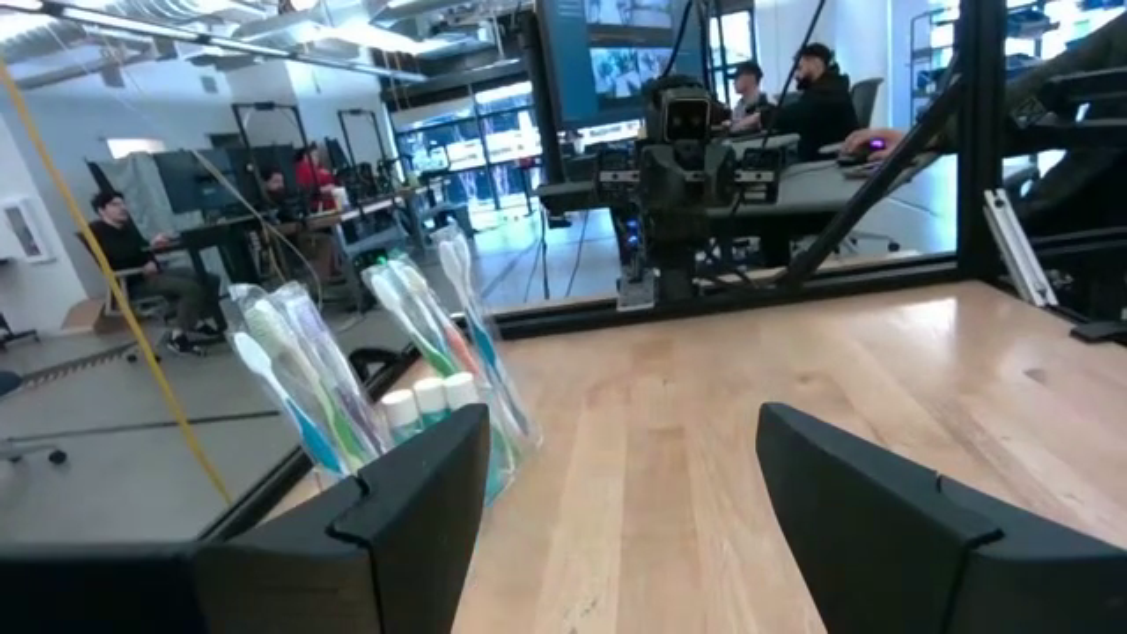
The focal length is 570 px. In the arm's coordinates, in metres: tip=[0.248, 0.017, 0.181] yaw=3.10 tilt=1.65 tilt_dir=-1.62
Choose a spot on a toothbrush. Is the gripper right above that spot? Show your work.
Toothbrush: at (310, 430)
Spot straight below the gripper: below the image
Gap right in the image ~ -0.182 m
Gap up in the image ~ 0.207 m
Image right, in the arm's axes = (cos(yaw), sin(yaw)) = (cos(3.10), sin(3.10)) = (-0.999, 0.042)
Image up, in the arm's axes = (-sin(yaw), cos(yaw)) = (-0.042, -0.999)
Move = gap right * image right + gap up * image up = -0.182 * (-0.999, 0.042) + 0.207 * (-0.042, -0.999) = (0.173, -0.214) m
Target = tip + move = (0.248, 0.017) + (0.173, -0.214) = (0.421, -0.197) m
Length of the move = sqrt(0.173**2 + (-0.214)**2) = 0.275 m
Lined up (within 0.02 m)? 0.275 >= 0.02, so no
